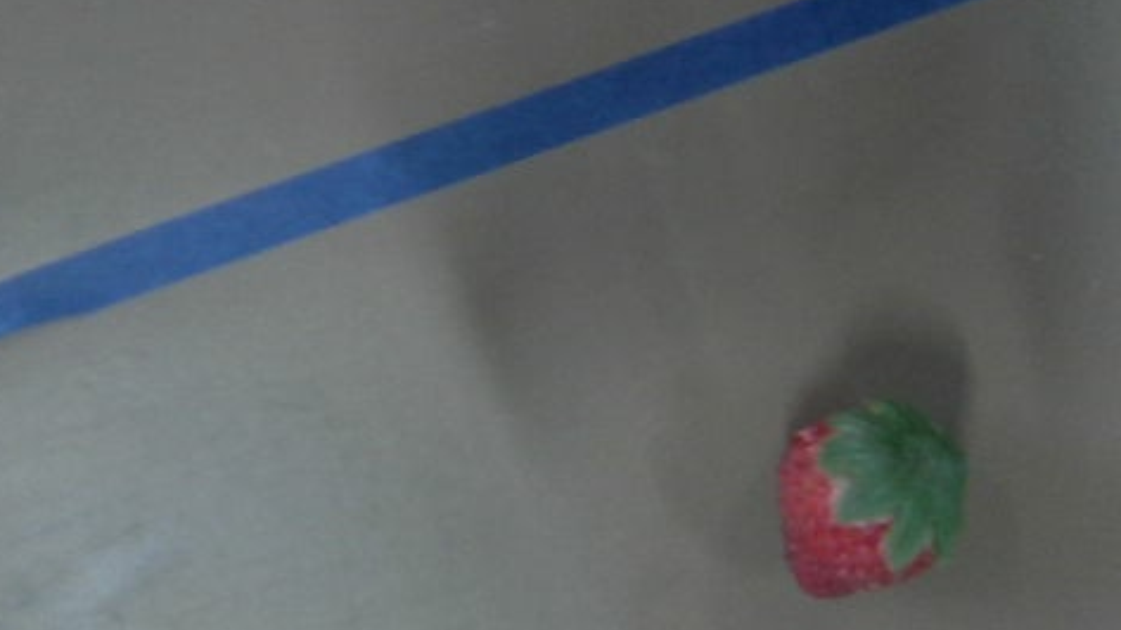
Input: Depth reading at the strawberry located at (x=870, y=477)?
Output: around 181 millimeters
Input: Quick check: the strawberry located at (x=870, y=477) wider than 50 millimeters?
Output: no
